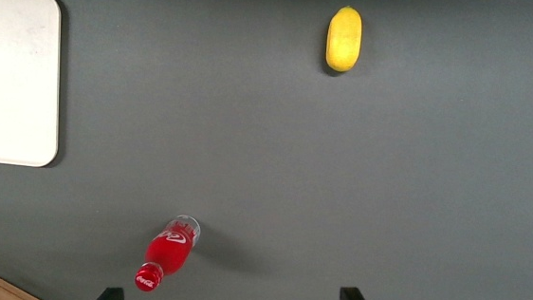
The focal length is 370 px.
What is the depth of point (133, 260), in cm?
60.7
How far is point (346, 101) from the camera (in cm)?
55.4
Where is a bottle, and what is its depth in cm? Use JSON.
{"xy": [169, 249], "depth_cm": 45.3}
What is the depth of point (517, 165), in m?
0.561
